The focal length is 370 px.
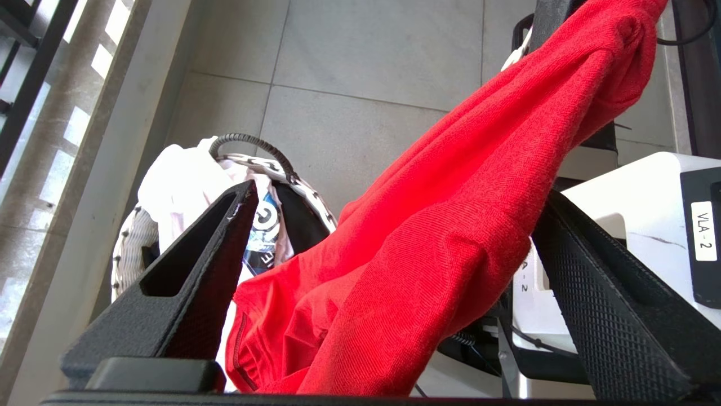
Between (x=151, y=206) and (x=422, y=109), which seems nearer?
(x=151, y=206)

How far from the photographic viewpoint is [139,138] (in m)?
0.866

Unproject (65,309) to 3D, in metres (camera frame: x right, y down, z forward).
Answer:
(-0.568, 0.193, 0.696)

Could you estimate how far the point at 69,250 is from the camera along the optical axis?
674 mm

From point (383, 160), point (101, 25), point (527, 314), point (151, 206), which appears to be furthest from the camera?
point (383, 160)

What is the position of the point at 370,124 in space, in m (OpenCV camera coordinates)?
(0.023, -0.237, 1.036)

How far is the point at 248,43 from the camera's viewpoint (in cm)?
106.2

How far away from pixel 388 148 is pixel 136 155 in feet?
2.071

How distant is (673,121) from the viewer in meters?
1.158

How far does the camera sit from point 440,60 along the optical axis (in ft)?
3.633

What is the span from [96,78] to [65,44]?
0.098 m

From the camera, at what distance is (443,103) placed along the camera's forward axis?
3.517 ft

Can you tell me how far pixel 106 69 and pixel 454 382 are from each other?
88.2cm

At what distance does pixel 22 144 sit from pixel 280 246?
1.685 ft

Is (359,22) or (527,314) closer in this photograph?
(527,314)

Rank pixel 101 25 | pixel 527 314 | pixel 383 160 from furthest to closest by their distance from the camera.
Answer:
pixel 383 160
pixel 101 25
pixel 527 314

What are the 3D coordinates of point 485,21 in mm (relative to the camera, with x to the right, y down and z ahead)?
(392, -593, 1161)

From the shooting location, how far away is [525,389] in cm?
43.3

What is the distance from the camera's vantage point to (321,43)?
1085 millimetres

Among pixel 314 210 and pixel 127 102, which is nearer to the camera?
pixel 314 210

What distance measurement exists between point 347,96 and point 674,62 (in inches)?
42.48

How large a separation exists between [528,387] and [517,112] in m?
0.433

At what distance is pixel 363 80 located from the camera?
1068 millimetres
